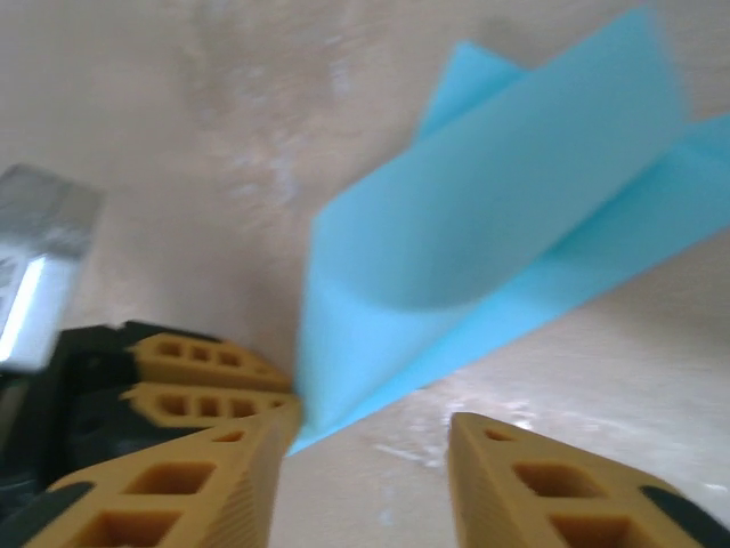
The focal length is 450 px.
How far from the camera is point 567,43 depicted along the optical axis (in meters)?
0.106

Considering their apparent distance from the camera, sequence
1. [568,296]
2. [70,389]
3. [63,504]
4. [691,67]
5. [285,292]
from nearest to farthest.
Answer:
[63,504] → [691,67] → [568,296] → [70,389] → [285,292]

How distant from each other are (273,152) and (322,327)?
2.64 inches

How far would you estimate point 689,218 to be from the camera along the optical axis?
9.9cm

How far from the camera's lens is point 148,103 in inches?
8.03

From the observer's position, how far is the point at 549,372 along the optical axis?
12.5 cm

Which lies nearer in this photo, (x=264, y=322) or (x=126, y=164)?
(x=264, y=322)

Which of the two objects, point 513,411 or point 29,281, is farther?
point 513,411

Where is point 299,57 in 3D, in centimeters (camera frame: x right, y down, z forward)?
(-2.1, -7.2, 15.1)

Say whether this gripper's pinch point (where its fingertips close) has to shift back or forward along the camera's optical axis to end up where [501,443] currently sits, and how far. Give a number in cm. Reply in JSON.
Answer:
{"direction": "back", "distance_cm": 1.8}

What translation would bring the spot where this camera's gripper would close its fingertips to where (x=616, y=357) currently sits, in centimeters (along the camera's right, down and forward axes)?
(6.4, -1.2, 2.0)

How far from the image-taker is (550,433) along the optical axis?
128 millimetres

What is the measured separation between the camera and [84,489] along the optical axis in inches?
2.47

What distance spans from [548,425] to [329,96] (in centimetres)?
12.2

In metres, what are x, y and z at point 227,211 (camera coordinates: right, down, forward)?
(-0.056, -0.025, 0.188)

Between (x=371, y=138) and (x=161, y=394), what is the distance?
4.20 inches

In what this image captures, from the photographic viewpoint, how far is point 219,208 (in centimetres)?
19.1

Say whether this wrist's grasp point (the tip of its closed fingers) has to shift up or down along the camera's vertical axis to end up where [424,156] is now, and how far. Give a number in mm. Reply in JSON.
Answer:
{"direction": "up", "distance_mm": 66}

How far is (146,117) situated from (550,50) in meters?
0.177

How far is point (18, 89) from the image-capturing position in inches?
10.87

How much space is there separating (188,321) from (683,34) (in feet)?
0.701

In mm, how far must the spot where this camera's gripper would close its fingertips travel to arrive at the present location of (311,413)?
86

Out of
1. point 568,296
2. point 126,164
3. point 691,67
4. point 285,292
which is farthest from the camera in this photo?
point 126,164

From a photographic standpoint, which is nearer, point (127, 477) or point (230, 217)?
point (127, 477)

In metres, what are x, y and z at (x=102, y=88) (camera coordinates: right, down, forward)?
(-0.131, -0.092, 0.223)

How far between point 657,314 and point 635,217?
2.4 cm

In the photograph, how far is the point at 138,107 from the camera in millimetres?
209
